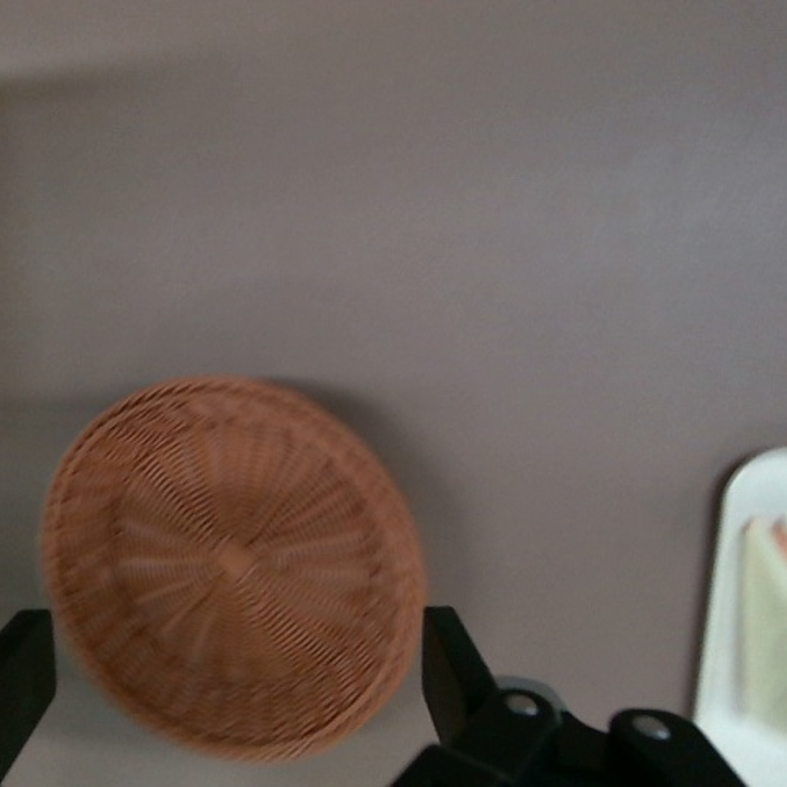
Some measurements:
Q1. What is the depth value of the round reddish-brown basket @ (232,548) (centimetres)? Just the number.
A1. 50.0

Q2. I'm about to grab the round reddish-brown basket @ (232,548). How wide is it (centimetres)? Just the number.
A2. 29.0

